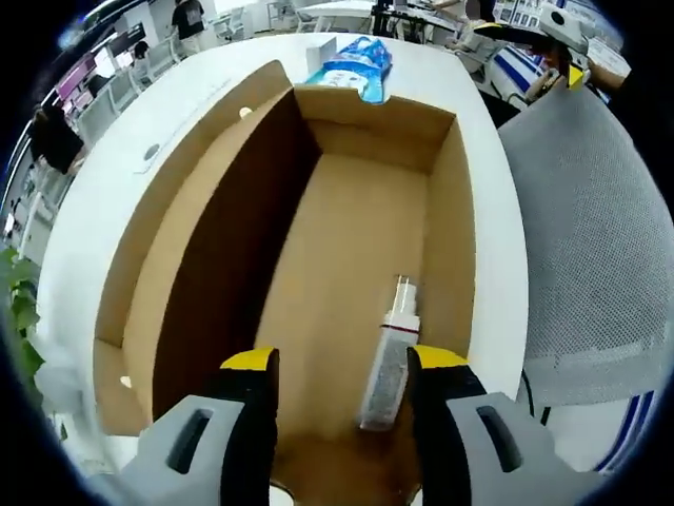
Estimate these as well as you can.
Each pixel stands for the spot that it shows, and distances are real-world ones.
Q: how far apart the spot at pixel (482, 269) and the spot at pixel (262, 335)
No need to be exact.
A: ~0.22 meters
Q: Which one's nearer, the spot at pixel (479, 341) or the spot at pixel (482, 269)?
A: the spot at pixel (479, 341)
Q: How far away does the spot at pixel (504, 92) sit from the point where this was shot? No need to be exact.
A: ~1.60 meters
